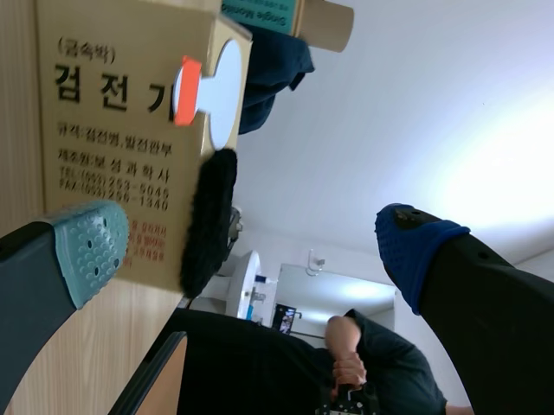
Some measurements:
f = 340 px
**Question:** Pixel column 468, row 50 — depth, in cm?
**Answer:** ~103.8 cm

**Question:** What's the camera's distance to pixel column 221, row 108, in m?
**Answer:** ~0.217 m

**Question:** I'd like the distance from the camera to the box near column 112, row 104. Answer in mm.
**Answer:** ~192 mm

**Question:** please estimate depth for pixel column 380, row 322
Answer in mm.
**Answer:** ~2688 mm

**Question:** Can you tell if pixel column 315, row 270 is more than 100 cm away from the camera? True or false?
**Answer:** True

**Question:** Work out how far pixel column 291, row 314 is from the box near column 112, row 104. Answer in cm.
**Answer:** ~295.8 cm

